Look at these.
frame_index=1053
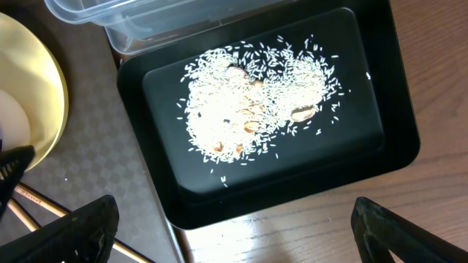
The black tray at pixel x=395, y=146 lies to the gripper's right.
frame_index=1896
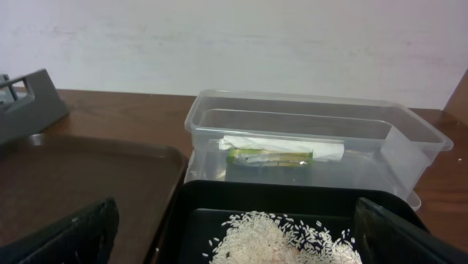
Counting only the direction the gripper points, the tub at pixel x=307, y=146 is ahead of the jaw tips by 251 mm.
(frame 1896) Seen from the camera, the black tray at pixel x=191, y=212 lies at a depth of 298 mm.
